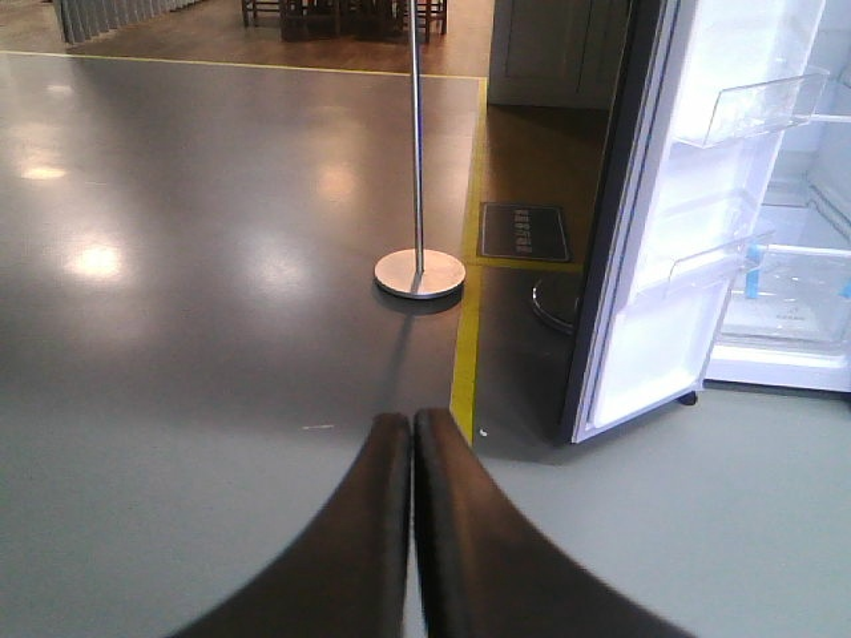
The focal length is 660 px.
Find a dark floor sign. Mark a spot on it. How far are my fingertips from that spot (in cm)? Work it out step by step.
Where the fingertips would meet: at (411, 453), depth ≈ 12.0 cm
Dark floor sign: at (519, 231), depth ≈ 224.5 cm
Ahead = object depth - fingertip depth = 224.5 - 12.0 = 212.5 cm
Right of the fingertips ≈ 37.4 cm
Down from the fingertips ≈ -22.7 cm
Total distance = √(ahead² + right² + down²) = √(212.5² + 37.4² + (-22.7)²) = 217.0 cm
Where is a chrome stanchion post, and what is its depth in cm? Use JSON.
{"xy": [418, 273], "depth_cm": 193.2}
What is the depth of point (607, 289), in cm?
112.6
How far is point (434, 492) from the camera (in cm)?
8.9
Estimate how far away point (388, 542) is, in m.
0.08
